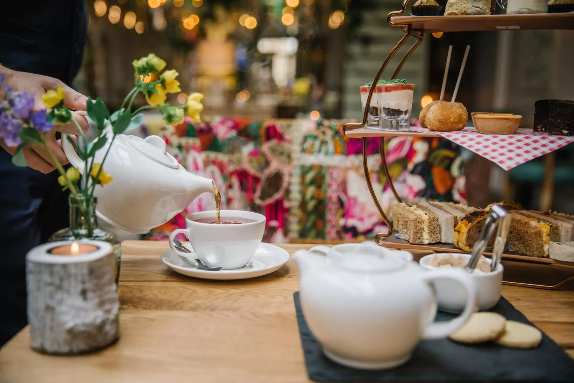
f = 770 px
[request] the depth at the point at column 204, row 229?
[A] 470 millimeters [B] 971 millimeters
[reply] B
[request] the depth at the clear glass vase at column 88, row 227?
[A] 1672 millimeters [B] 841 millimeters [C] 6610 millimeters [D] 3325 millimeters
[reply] B
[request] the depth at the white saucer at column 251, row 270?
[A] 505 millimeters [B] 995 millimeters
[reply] B
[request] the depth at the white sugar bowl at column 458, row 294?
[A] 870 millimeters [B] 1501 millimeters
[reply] A
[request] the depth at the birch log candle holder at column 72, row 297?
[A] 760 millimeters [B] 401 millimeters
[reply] A
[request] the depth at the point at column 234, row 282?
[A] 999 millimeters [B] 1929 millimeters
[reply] A
